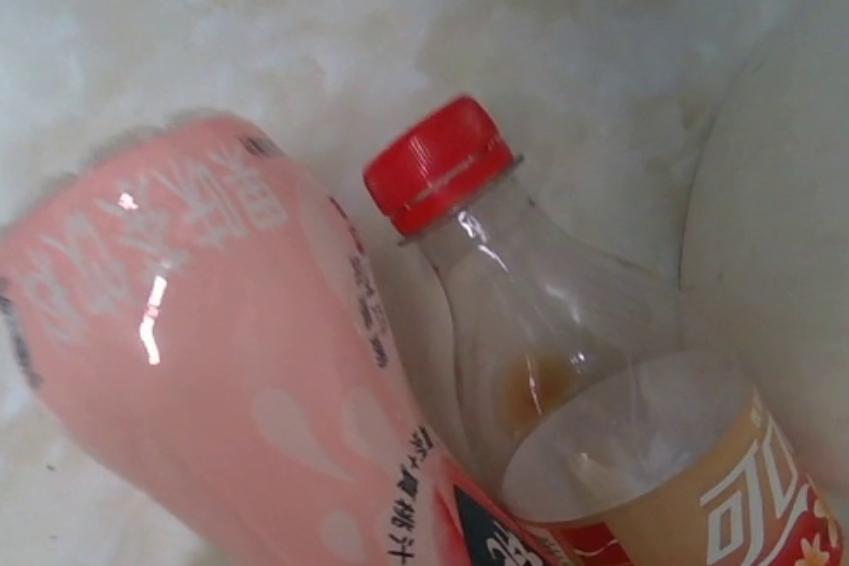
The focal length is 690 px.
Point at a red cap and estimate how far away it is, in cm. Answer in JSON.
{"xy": [454, 153], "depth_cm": 13.6}
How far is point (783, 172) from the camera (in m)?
0.16
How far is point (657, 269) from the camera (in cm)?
19.7
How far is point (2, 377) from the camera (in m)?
0.16
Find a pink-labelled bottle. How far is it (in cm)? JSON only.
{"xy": [186, 297], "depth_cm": 10.6}
